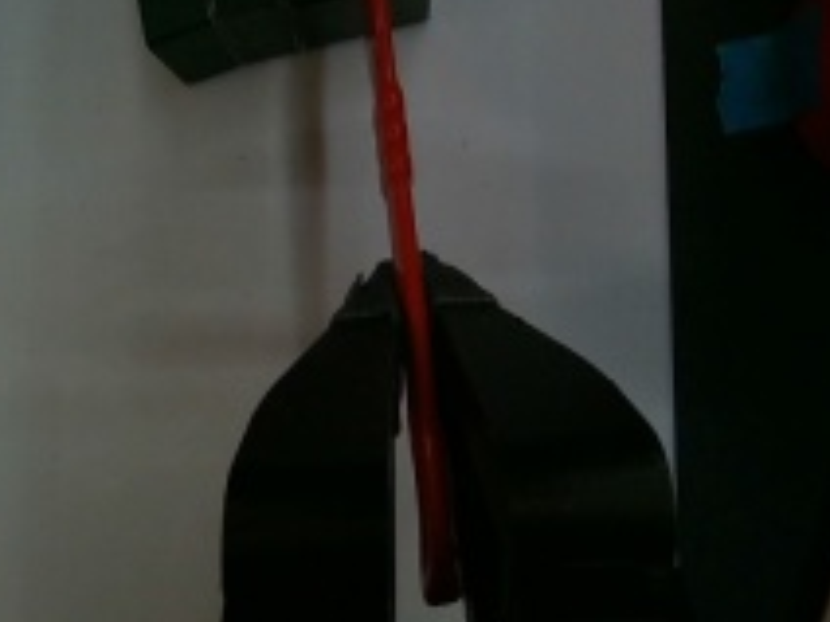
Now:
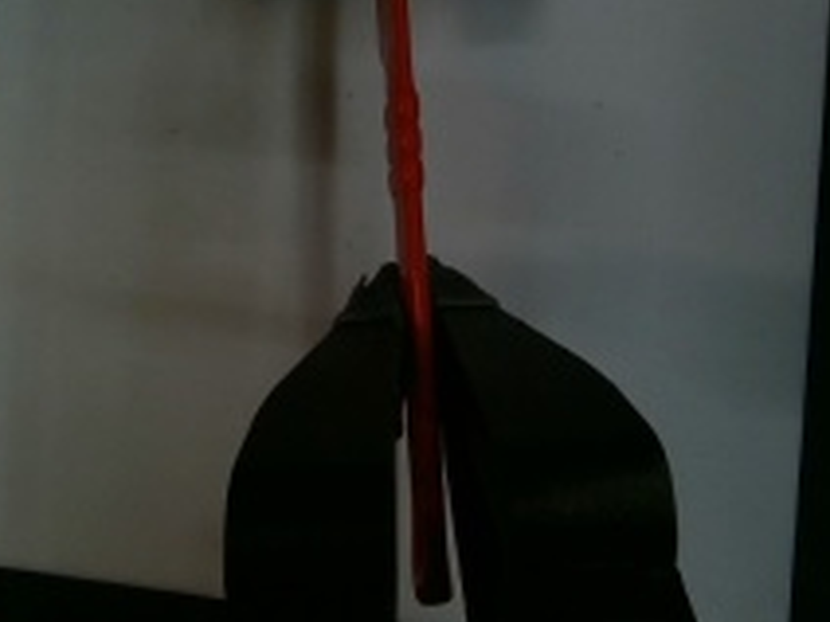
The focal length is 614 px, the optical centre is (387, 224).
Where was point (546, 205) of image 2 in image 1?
[432, 231]
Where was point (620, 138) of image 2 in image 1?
[494, 164]
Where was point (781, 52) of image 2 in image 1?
[627, 72]
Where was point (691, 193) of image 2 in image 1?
[560, 205]
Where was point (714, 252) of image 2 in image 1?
[586, 254]
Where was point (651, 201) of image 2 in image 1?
[526, 216]
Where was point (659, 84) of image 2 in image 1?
[524, 112]
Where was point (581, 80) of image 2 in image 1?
[455, 116]
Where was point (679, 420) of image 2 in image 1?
hidden
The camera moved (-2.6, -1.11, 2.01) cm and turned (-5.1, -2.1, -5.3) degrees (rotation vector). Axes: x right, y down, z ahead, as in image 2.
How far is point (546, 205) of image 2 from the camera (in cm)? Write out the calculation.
In image 1: (432, 231)
Lens distortion: small
Without the rotation = (432, 231) rotated by (5.1, 2.1, 5.3) degrees = (457, 181)
Disparity in x = 457 - 546 = -89 px
Pixels from centre = 457 - 387 = 70 px
Depth = (focal length × move right - pixels from centre × move ahead) / disparity = (614 × (-2.6) - 70 × 2.01) / (-89) = (-1596.4 - 140.7) / (-89) = -1737.1 / (-89) = 19.5 cm
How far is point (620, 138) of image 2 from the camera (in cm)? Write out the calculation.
In image 1: (494, 164)
Lens distortion: small, but non-square pixels can throw off triangulation
Depth ≈ 19.5 cm
